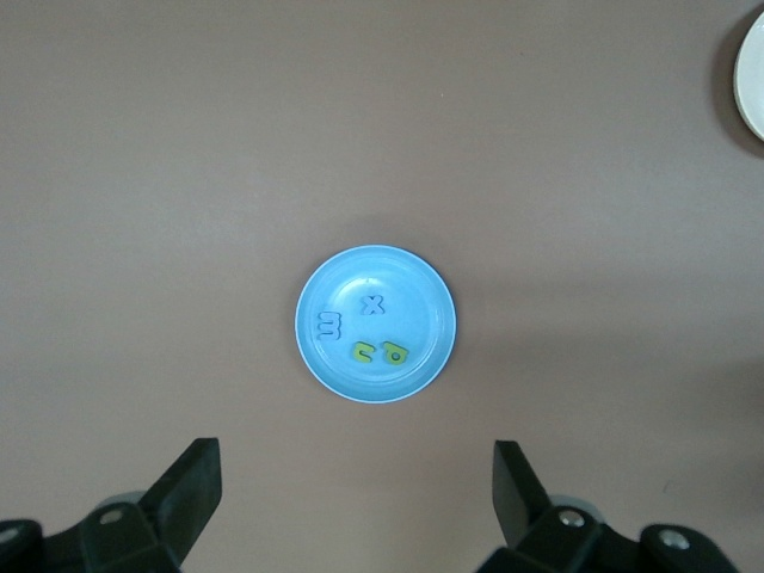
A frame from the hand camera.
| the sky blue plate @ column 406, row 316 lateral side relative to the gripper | right |
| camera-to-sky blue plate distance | 23in |
